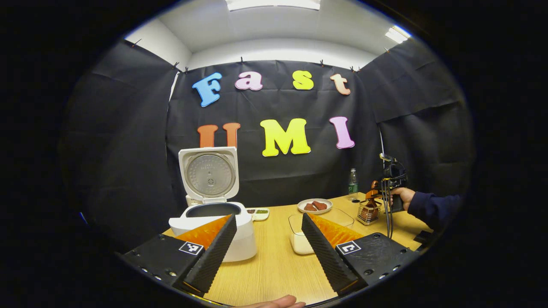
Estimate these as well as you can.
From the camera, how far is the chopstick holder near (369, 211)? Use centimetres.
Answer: 38.7 centimetres, roughly.
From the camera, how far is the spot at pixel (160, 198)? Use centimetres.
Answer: 63.1 centimetres, roughly.
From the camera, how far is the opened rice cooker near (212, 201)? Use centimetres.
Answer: 48.7 centimetres, roughly.
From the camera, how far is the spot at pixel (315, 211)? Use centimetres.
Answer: 59.1 centimetres, roughly.
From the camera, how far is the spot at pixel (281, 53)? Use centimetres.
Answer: 97.6 centimetres, roughly.
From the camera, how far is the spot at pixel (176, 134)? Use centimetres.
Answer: 81.0 centimetres, roughly.
